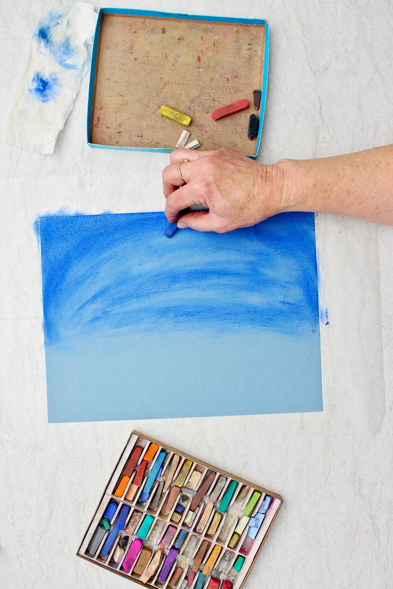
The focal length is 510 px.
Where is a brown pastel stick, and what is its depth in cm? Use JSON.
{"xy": [202, 491], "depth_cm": 58.2}
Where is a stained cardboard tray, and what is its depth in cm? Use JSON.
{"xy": [174, 79], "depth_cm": 57.9}
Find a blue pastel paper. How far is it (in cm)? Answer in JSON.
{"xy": [178, 318], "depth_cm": 58.5}
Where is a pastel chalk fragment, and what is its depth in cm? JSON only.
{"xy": [152, 476], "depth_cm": 57.9}
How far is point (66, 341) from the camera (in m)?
0.588
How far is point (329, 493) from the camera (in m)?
0.603
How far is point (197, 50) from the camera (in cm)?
58.1
